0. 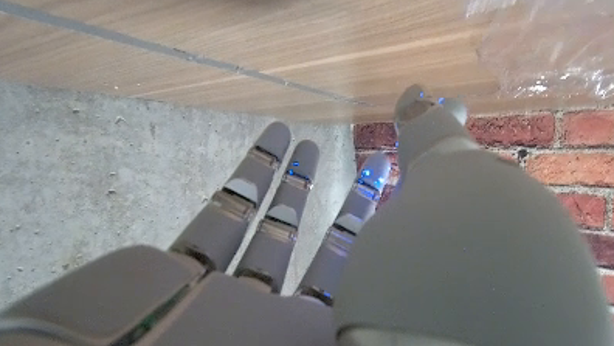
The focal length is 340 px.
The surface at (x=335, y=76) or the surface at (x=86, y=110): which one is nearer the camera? The surface at (x=335, y=76).
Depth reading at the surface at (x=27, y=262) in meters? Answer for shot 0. 0.400 meters.
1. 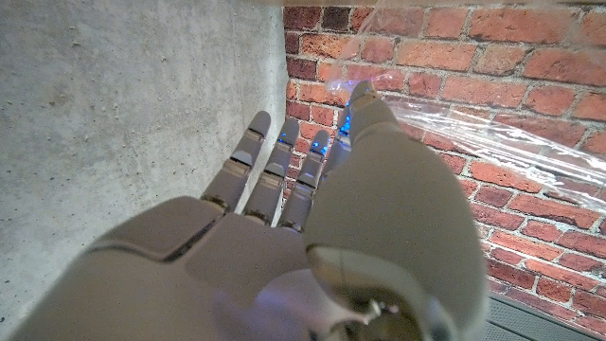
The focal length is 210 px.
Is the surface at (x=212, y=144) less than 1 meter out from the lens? Yep.
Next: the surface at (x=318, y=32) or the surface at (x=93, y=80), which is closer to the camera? The surface at (x=93, y=80).
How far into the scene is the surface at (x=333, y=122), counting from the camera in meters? 0.774 meters.
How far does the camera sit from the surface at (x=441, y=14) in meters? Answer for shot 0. 0.211 meters.
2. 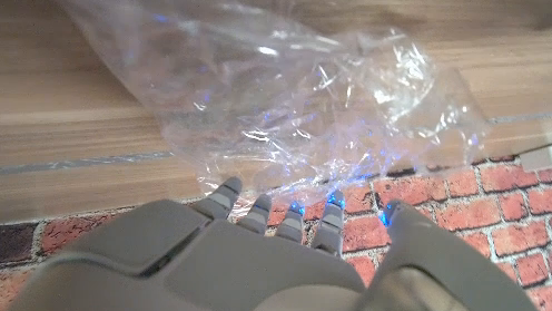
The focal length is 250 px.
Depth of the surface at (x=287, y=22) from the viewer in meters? 0.098 meters.
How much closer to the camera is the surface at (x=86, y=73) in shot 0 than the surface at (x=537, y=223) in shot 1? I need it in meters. 0.293 meters.
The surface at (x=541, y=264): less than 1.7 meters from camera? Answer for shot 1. Yep.
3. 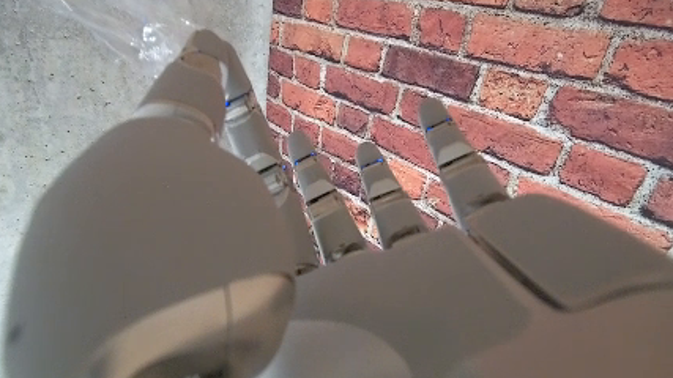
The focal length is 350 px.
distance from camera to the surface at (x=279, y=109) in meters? 0.938 meters.
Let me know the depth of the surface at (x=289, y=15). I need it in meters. 0.825 meters.
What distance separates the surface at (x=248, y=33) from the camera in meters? 0.937 meters.
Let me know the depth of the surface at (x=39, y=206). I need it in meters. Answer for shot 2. 0.364 meters.
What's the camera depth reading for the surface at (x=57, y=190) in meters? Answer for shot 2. 0.296 meters.
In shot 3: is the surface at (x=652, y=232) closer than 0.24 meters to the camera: Nope.
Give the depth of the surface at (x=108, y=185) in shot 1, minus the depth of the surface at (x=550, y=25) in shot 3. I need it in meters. -0.084 meters.
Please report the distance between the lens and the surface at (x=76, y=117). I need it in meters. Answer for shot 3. 0.697 meters.
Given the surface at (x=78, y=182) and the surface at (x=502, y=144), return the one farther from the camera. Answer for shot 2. The surface at (x=502, y=144).
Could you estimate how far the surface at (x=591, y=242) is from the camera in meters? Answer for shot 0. 0.583 meters.
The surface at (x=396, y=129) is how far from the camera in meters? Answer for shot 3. 0.722 meters.
